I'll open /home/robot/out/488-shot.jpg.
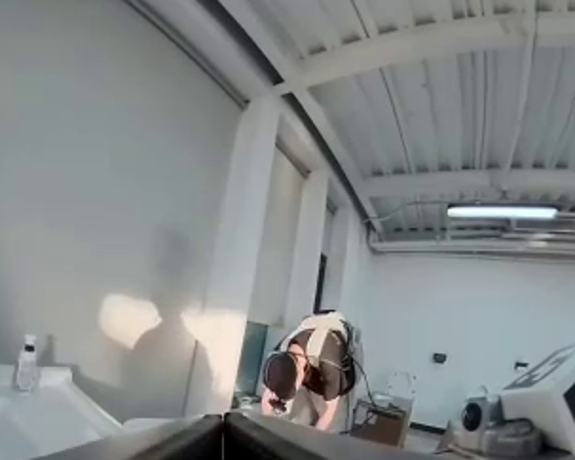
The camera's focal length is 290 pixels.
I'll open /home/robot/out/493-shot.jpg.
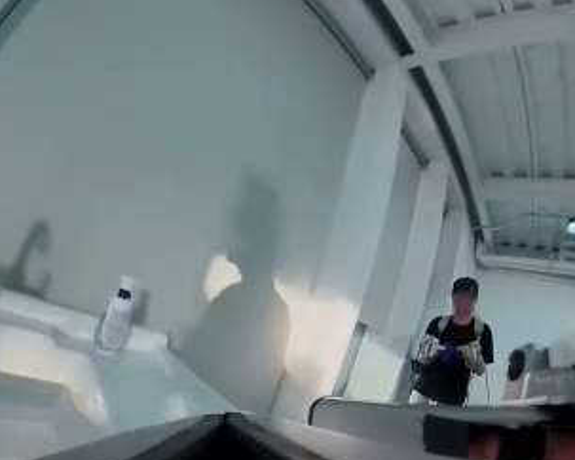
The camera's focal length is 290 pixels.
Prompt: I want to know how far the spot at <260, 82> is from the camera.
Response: 1.069m

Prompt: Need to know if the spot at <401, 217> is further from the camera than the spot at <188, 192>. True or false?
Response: true

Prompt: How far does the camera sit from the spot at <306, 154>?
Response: 1.260m

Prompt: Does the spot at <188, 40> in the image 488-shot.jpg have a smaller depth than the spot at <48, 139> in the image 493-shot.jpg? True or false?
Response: false

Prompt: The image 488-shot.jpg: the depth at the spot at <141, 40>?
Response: 1.151m

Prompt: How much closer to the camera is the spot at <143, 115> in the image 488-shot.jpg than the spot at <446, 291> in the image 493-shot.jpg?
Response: 1.288m

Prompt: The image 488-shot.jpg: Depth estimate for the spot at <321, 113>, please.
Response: 2.049m

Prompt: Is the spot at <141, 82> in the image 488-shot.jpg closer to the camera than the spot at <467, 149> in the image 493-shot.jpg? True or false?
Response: true

